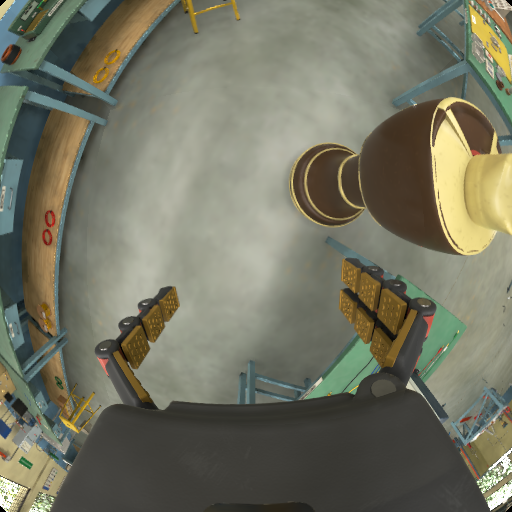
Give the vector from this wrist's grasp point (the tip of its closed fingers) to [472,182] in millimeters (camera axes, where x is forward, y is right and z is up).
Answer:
(76, 409, 167)

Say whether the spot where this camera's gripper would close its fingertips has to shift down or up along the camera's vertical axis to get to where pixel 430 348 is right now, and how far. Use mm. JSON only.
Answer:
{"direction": "down", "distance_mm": 407}

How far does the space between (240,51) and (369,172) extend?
4.744 ft

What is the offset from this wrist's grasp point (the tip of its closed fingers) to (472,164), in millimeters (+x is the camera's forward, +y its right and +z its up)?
(73, 422, 207)

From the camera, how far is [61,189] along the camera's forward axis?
3.710 ft

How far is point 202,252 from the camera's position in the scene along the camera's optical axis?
4.828 ft

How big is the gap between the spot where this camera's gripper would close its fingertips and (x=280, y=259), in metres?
1.332

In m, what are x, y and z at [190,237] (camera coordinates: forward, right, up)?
(1.442, -0.453, 0.128)

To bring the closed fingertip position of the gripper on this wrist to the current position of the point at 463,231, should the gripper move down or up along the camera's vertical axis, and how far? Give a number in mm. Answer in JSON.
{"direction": "up", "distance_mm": 79}

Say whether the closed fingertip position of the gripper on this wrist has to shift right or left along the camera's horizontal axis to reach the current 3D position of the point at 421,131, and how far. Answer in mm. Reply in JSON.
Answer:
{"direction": "right", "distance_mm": 316}

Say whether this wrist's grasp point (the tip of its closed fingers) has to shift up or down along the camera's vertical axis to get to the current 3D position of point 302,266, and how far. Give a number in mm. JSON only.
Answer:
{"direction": "down", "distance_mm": 47}

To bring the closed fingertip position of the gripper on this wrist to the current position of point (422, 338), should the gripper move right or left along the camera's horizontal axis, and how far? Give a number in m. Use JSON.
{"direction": "right", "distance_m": 0.066}

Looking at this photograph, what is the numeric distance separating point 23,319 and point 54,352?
2.170ft

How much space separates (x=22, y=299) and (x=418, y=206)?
340.4cm

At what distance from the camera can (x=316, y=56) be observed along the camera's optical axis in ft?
3.502

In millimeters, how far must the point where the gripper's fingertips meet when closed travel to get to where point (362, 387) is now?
124

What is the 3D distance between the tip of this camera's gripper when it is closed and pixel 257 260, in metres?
1.323

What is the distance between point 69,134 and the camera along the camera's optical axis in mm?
1015

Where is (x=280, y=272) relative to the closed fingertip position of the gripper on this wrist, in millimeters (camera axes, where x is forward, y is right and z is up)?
(1347, 171, -89)

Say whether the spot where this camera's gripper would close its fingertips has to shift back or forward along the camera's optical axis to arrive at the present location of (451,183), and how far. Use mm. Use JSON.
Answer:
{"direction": "forward", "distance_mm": 108}
